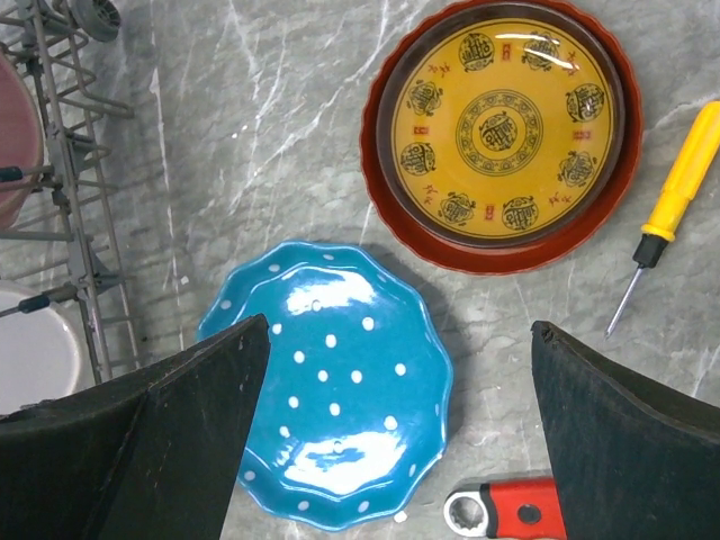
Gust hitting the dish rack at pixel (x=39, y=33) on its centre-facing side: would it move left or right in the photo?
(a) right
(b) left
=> (b)
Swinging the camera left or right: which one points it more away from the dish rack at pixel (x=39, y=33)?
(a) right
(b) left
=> (a)
